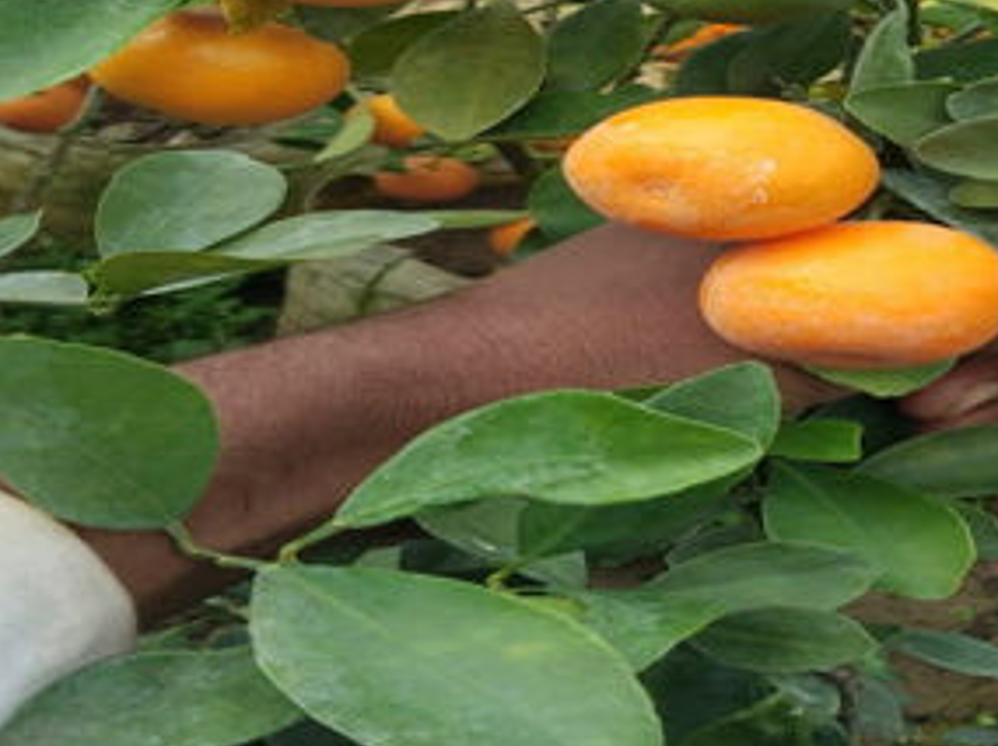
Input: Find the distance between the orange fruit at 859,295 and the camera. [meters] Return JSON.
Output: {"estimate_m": 0.579}
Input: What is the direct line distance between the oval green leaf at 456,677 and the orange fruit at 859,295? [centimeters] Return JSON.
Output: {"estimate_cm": 13.8}
